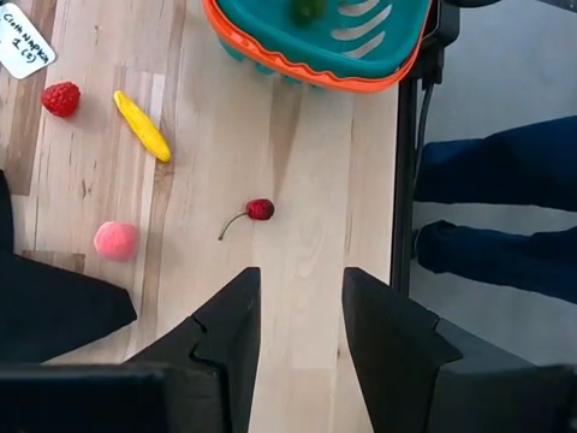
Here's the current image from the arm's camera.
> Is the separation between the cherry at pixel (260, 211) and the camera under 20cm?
No.
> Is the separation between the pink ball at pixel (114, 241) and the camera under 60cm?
Yes.
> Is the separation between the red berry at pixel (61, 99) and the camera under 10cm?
No.
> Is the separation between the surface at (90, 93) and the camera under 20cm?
No.
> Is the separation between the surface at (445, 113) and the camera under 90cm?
No.
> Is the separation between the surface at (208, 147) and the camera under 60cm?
Yes.
